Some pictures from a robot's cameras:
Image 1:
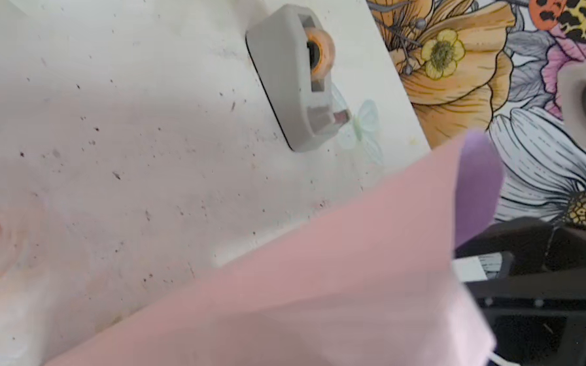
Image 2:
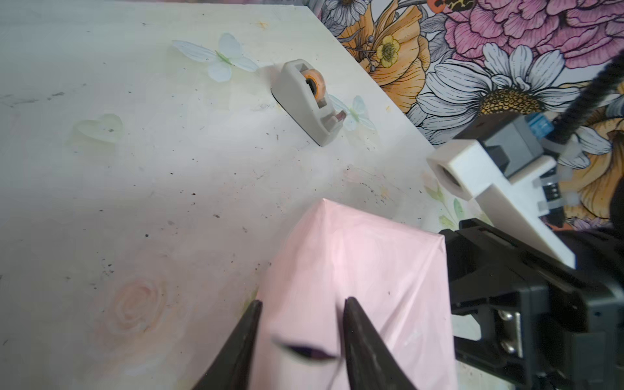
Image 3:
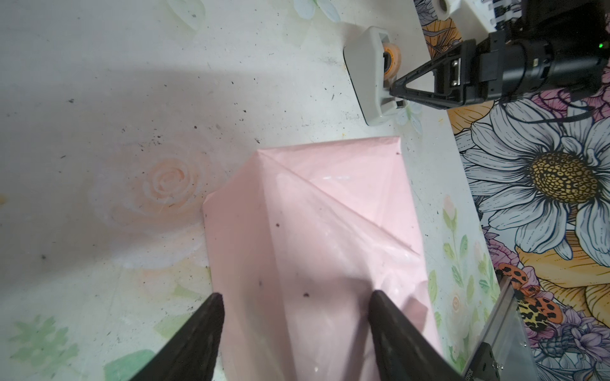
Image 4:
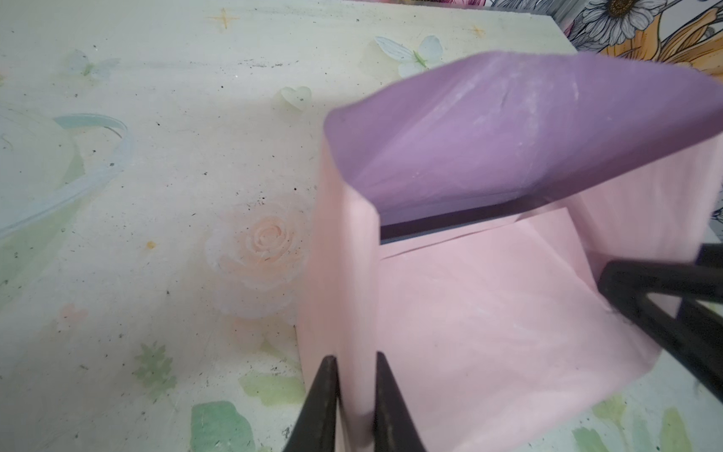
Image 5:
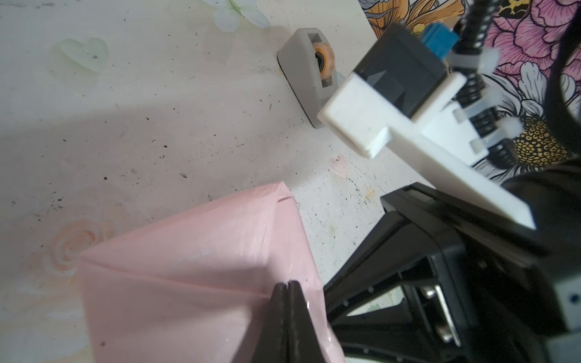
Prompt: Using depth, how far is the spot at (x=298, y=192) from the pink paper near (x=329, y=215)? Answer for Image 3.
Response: 1.6 centimeters

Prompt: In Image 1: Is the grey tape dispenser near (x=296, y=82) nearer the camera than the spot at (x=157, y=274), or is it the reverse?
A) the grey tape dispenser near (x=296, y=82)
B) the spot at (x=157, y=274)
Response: B

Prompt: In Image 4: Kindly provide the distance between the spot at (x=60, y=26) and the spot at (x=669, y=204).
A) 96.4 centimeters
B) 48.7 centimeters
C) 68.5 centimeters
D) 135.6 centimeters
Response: B

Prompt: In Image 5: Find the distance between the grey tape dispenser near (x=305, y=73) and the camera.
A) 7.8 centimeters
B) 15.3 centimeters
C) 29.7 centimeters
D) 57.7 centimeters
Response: C

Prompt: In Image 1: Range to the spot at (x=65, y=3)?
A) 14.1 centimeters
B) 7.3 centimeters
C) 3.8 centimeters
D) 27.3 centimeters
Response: D

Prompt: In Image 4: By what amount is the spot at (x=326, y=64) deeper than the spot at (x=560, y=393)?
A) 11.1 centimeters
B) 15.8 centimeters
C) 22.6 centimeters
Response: C

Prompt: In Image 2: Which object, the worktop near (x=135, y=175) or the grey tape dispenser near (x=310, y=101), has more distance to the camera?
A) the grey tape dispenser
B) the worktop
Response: A

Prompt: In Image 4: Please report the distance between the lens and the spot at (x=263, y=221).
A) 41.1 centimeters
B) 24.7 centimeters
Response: B

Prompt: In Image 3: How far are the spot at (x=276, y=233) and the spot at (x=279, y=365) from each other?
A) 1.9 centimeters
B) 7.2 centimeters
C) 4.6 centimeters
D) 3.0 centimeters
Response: C

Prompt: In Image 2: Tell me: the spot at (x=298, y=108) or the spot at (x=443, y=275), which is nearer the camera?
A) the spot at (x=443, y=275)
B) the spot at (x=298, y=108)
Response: A

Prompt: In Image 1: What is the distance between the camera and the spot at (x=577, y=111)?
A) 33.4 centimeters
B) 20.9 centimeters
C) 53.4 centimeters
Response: B

